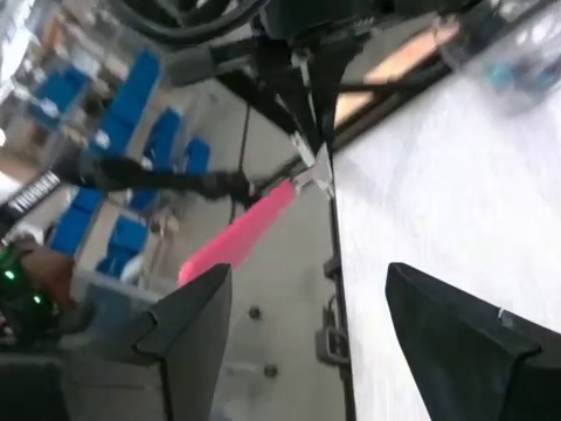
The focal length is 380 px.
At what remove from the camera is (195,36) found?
0.759 ft

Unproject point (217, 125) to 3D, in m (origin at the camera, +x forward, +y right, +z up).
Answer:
(4.422, -0.739, 0.995)

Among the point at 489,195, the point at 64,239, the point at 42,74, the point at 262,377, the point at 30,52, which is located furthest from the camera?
the point at 30,52

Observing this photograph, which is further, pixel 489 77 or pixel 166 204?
pixel 166 204

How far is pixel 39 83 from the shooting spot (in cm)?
328.1

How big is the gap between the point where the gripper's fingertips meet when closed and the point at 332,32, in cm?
18.6

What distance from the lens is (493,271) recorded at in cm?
45.8

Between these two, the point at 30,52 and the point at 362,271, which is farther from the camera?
the point at 30,52

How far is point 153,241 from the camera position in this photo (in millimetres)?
3873

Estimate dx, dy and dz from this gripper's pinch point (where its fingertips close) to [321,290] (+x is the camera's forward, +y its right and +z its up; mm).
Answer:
(1795, 199, -385)

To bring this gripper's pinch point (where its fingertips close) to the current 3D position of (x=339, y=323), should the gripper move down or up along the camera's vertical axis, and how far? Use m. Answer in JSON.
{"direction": "down", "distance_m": 0.157}

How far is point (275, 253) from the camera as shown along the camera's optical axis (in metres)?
2.387

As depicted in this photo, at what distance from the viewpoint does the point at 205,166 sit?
4041 millimetres

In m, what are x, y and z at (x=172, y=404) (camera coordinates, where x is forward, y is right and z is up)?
(0.061, -0.018, -0.032)

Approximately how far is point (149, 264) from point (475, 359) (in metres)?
3.973

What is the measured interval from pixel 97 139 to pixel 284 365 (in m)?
2.786

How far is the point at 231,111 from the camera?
430.3cm

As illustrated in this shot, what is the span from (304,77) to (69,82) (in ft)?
13.027

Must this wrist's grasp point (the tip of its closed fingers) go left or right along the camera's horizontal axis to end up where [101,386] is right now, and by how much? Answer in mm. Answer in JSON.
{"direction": "left", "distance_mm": 27}

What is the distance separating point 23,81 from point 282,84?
414.0 cm

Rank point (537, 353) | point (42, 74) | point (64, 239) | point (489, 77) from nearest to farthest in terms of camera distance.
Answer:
point (537, 353), point (489, 77), point (64, 239), point (42, 74)

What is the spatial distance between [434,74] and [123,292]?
1475 millimetres

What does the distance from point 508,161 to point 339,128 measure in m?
0.391

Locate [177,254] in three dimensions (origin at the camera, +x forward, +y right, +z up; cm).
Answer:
(359.2, -99.6, -42.2)

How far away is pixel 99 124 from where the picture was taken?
360.6 centimetres

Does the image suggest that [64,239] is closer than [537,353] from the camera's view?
No

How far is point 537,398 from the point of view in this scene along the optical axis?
5.4cm
